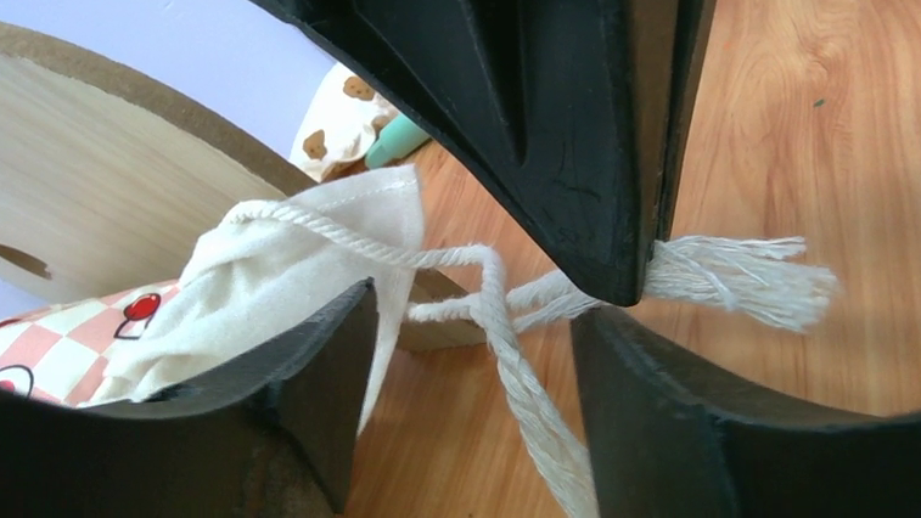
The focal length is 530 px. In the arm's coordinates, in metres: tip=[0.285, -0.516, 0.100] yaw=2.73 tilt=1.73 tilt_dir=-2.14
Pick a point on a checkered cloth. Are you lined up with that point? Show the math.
Checkered cloth: pixel (39, 354)
Where the gripper would land if lowered vertically: (629, 409)
Gap right in the image ≈ -0.123 m
Gap up in the image ≈ 0.002 m
Image right, in the arm's axes = (cos(yaw), sin(yaw)) = (cos(2.73), sin(2.73)) = (-0.916, 0.400)
Image up, in the arm's axes = (-sin(yaw), cos(yaw)) = (-0.400, -0.916)
Move = gap right × image right + gap up × image up = -0.123 × (-0.916, 0.400) + 0.002 × (-0.400, -0.916) = (0.112, -0.051) m
Goal = tip + move = (0.285, -0.516) + (0.112, -0.051) = (0.397, -0.567) m
Distance to move = √(0.112² + (-0.051)²) = 0.123 m
Lined up (within 0.02 m)? 0.123 ≥ 0.02, so no
